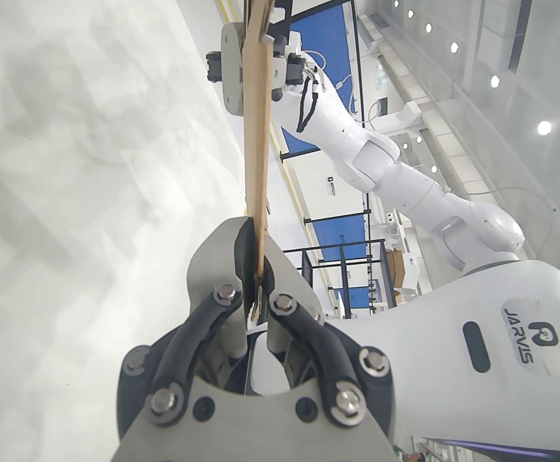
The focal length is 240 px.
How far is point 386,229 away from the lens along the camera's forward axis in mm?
4865

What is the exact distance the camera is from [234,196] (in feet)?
1.92

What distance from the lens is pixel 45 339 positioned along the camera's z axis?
166 mm

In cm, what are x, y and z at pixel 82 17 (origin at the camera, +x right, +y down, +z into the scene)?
(-21.5, -23.7, 23.2)

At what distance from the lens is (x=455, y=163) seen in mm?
4683

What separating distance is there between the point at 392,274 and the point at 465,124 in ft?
14.01

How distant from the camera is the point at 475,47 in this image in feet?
13.04

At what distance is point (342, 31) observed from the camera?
7.506ft

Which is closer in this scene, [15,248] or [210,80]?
[15,248]

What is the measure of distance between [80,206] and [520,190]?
17.111ft

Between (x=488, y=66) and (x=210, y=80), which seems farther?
(x=488, y=66)

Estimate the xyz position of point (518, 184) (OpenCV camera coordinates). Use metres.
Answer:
(3.630, -0.708, 3.754)

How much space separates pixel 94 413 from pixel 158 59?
18.38 inches

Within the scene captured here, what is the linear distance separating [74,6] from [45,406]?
0.39 meters

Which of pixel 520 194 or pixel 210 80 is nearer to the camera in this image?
pixel 210 80

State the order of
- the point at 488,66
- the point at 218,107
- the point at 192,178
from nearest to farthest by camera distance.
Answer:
the point at 192,178 → the point at 218,107 → the point at 488,66

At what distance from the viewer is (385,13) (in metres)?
5.61

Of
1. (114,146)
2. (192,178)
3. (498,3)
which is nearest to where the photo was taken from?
(114,146)

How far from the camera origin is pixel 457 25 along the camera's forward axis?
415.7 cm

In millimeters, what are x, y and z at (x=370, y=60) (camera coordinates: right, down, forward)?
(2022, -3792, 5505)

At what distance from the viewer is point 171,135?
36.9cm

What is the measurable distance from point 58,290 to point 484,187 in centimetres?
565.8

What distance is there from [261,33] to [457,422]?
1.589 feet
